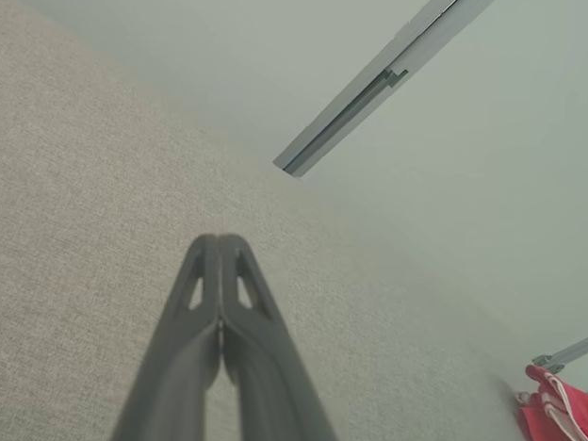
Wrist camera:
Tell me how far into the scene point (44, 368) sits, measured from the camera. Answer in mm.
185 mm

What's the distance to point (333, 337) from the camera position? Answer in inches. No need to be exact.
14 in

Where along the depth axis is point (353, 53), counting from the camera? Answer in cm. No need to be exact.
73 cm

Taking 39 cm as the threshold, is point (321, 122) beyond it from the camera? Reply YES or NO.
YES

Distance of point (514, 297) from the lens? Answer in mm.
1172 mm

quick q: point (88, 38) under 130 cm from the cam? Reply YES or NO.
YES

